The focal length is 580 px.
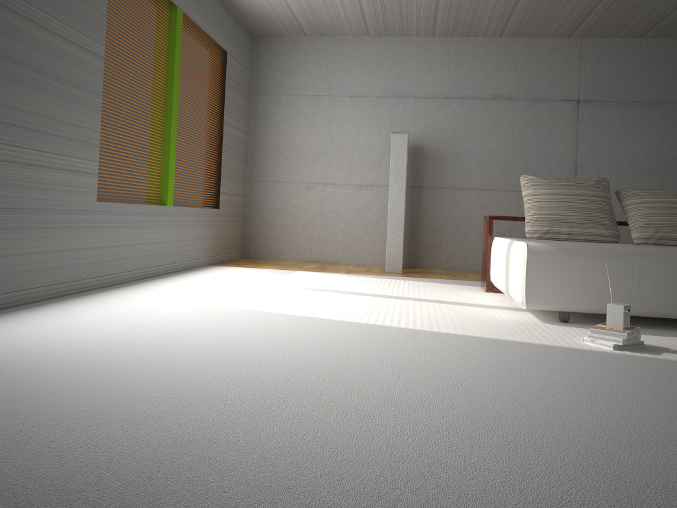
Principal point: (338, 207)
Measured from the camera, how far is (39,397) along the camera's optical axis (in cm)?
190

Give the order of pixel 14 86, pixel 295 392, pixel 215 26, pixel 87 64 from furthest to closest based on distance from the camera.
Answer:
pixel 215 26 > pixel 87 64 > pixel 14 86 > pixel 295 392

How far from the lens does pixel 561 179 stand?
534cm

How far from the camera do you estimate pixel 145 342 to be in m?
2.74

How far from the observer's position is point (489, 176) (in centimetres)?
780

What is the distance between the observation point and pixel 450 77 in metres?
7.90

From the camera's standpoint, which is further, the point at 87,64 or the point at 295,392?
the point at 87,64

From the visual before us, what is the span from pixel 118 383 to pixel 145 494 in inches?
34.4

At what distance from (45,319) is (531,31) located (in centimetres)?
662

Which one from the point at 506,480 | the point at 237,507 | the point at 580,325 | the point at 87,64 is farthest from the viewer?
the point at 87,64

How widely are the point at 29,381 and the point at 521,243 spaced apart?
3106 millimetres

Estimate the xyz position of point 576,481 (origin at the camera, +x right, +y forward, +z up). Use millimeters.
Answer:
(594, 1460, -684)

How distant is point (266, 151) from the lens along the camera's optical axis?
820cm

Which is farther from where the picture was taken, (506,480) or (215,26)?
(215,26)

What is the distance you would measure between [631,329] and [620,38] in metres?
5.68

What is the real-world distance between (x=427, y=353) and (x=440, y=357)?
0.28 feet

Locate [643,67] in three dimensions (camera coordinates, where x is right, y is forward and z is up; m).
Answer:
(3.96, 7.59, 1.81)

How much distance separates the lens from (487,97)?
7828mm

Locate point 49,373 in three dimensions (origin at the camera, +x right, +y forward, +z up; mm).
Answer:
(-1077, 2176, -619)

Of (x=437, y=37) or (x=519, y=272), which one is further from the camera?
(x=437, y=37)

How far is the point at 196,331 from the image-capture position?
10.0 ft

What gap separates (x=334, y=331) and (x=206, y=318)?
2.59 feet

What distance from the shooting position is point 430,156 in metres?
7.91
